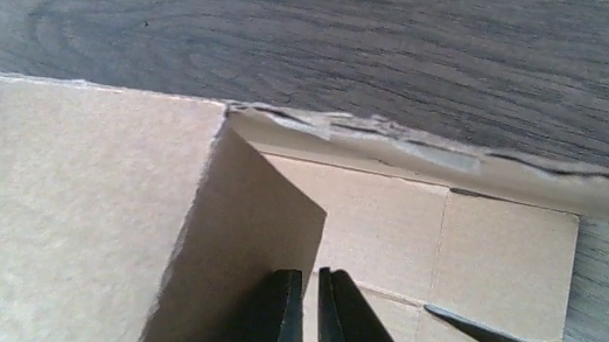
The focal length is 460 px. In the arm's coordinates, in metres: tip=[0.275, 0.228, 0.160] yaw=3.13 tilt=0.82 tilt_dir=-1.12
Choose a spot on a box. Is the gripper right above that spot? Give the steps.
Box: at (109, 220)
Spot straight below the gripper: (309, 296)
Offset right in the image ≈ -0.015 m
Offset up in the image ≈ 0.013 m
Image right, in the arm's axes = (cos(yaw), sin(yaw)) = (cos(3.13), sin(3.13)) = (-1.000, 0.012)
Image up, in the arm's axes = (-sin(yaw), cos(yaw)) = (-0.012, -1.000)
Move = offset right × image right + offset up × image up = -0.015 × (-1.000, 0.012) + 0.013 × (-0.012, -1.000) = (0.015, -0.013) m
New position = tip + move = (0.275, 0.228) + (0.015, -0.013) = (0.290, 0.215) m
Length of the move = √(0.015² + (-0.013)²) = 0.01985 m
Lined up (within 0.02 m)? 0.01985 < 0.02, so yes
